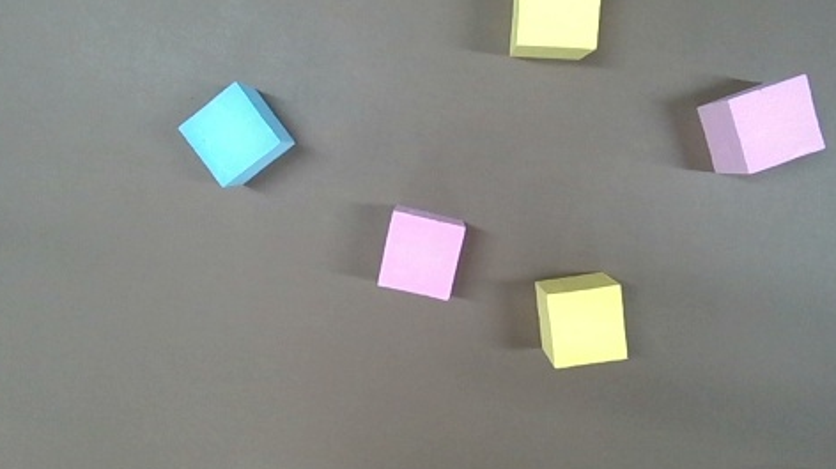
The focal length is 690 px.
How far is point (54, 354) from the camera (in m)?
0.642
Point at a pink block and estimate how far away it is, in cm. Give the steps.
Pixel: (425, 241)
Edge pixels: (412, 293), (430, 215)
Span in the image = sqrt((430 - 412)^2 + (293 - 215)^2) = 80 px
Actual span ≈ 6.4 cm
Distance from the camera = focal length * actual span / span in the image = 690 * 6.4 / 80 = 55.2 cm
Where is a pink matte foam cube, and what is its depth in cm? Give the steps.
Pixel: (760, 128)
Edge pixels: (751, 89), (772, 165)
Span in the image = sqrt((772 - 751)^2 + (165 - 89)^2) = 79 px
Actual span ≈ 6.0 cm
Distance from the camera = focal length * actual span / span in the image = 690 * 6.0 / 79 = 52.4 cm
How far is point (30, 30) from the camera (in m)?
0.597
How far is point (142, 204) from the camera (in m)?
0.616
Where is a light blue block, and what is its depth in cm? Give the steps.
Pixel: (236, 135)
Edge pixels: (211, 101), (263, 169)
Span in the image = sqrt((263 - 211)^2 + (169 - 101)^2) = 86 px
Actual span ≈ 6.6 cm
Distance from the camera = focal length * actual span / span in the image = 690 * 6.6 / 86 = 53.0 cm
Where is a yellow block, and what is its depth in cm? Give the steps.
Pixel: (580, 305)
Edge pixels: (541, 325), (622, 315)
Span in the image = sqrt((622 - 541)^2 + (325 - 315)^2) = 82 px
Actual span ≈ 6.5 cm
Distance from the camera = focal length * actual span / span in the image = 690 * 6.5 / 82 = 54.7 cm
